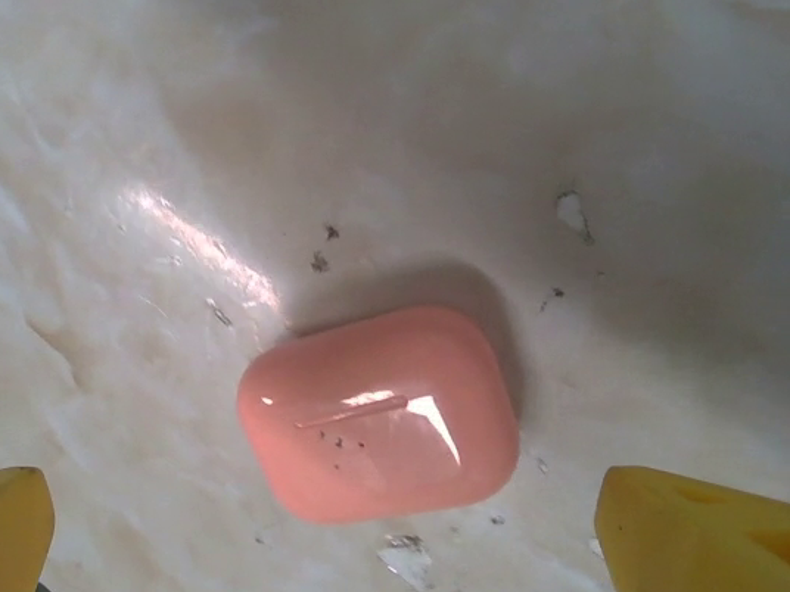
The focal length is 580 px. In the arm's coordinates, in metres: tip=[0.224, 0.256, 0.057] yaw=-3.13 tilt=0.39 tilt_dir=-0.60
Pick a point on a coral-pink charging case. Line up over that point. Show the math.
Coral-pink charging case: at (378, 413)
Where the gripper would land: (367, 419)
Offset right in the image ≈ 0.002 m
Offset up in the image ≈ 0.002 m
Image right, in the arm's axes = (cos(yaw), sin(yaw)) = (cos(-3.13), sin(-3.13)) = (-1.000, -0.012)
Image up, in the arm's axes = (-sin(yaw), cos(yaw)) = (0.012, -1.000)
Move = offset right * image right + offset up * image up = 0.002 * (-1.000, -0.012) + 0.002 * (0.012, -1.000) = (-0.002, -0.002) m
Goal = tip + move = (0.224, 0.256) + (-0.002, -0.002) = (0.222, 0.254) m
Length of the move = sqrt((-0.002)^2 + (-0.002)^2) = 0.003 m
Lined up before moving (within 0.02 m)? 0.003 < 0.02, so yes
